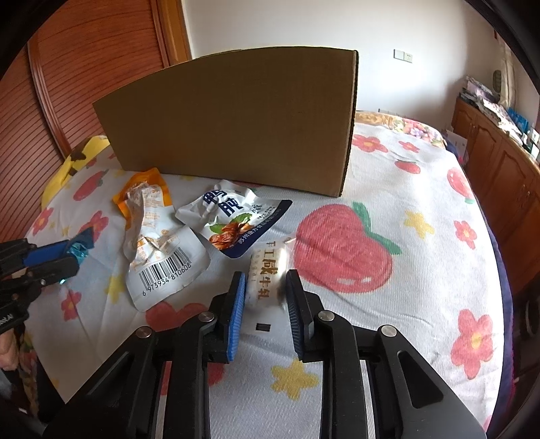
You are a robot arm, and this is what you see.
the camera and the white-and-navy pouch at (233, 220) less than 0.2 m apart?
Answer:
yes
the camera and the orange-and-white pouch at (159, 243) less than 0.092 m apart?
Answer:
no
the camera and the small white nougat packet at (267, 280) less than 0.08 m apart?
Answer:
no
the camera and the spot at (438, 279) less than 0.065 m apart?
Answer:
no
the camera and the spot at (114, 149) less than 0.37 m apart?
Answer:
yes
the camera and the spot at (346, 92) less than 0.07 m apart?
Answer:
no
